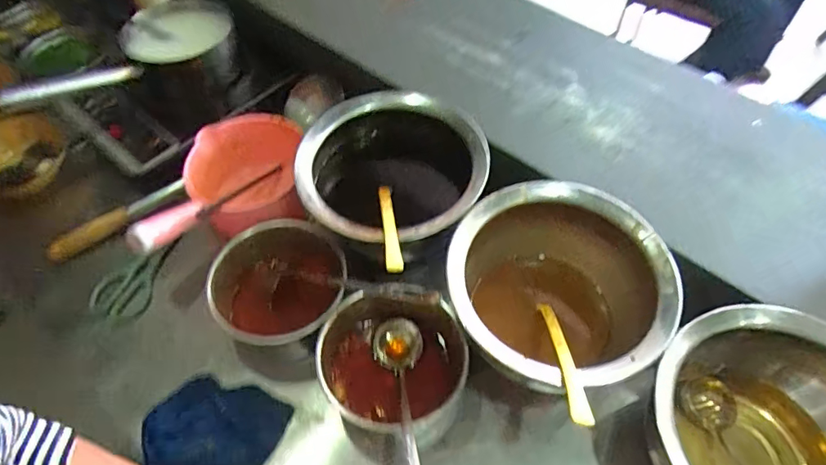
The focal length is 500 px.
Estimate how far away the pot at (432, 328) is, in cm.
60.3
